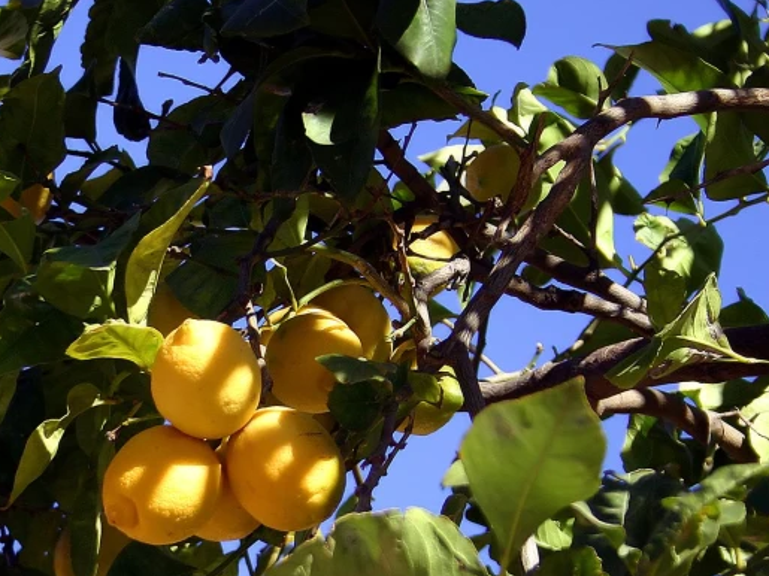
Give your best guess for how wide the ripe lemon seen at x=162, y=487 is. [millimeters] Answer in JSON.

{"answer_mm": 66}

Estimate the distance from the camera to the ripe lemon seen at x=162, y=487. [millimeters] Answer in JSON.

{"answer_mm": 990}

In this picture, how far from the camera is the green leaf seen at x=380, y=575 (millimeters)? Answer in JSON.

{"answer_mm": 871}

